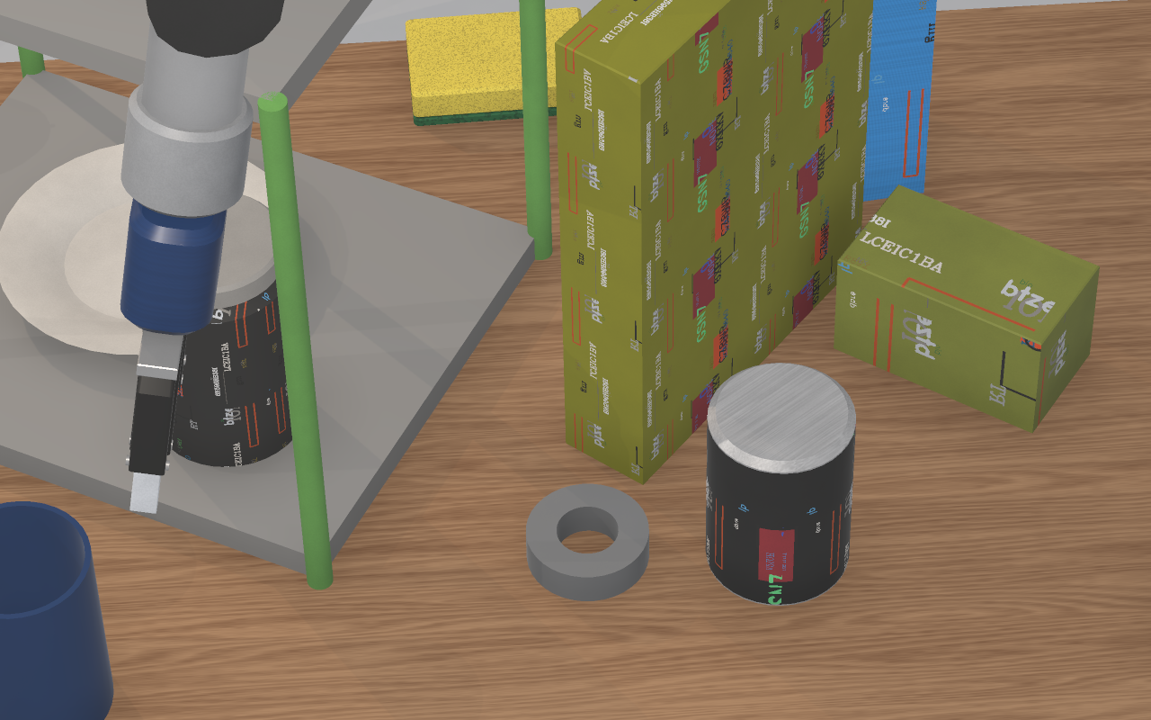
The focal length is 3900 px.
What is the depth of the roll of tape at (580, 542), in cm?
201.4
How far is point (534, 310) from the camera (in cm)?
213.9
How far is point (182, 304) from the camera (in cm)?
165.1
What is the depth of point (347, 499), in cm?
202.5
